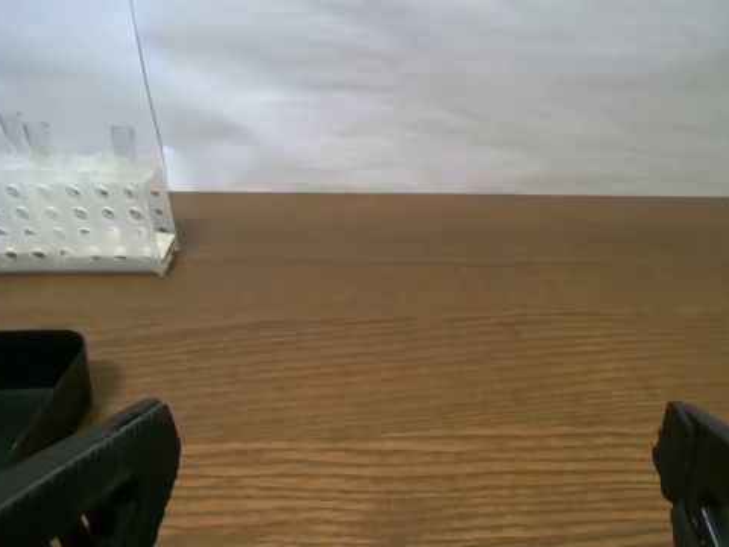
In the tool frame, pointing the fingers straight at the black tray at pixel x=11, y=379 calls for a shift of 0.26 m to the left and 0.13 m down.
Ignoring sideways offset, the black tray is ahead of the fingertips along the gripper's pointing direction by 0.17 m.
